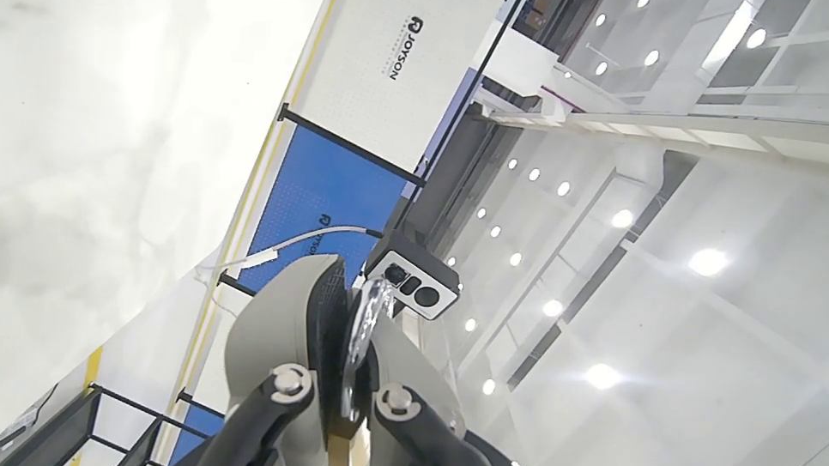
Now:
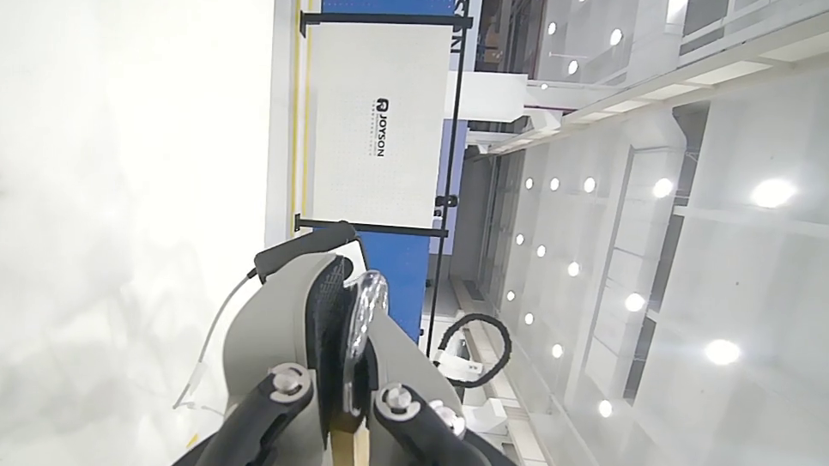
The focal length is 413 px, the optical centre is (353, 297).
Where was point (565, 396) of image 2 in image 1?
[460, 365]
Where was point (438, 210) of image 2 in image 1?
[425, 159]
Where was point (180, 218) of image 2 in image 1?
[204, 90]
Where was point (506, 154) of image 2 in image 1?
[504, 126]
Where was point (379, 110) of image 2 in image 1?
[410, 29]
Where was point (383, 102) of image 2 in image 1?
[417, 22]
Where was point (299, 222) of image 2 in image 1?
[284, 112]
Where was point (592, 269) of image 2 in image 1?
[530, 266]
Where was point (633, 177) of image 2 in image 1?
[603, 197]
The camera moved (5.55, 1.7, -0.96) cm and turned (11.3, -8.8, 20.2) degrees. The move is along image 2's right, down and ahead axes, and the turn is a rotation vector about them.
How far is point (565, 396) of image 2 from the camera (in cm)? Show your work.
Same point in image 1: (460, 365)
Lens distortion: small
Without the rotation = (460, 365) rotated by (-11.3, 8.8, -20.2) degrees = (571, 399)
Shift in x = 571 - 565 = 6 px, too small to triangulate
Depth by eye: about 606.2 cm
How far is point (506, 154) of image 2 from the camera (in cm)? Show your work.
Same point in image 1: (504, 126)
Lens distortion: small
Without the rotation = (504, 126) rotated by (-11.3, 8.8, -20.2) degrees = (510, 156)
Shift in x = 510 - 506 = 4 px, too small to triangulate
Depth by eye: about 742.4 cm
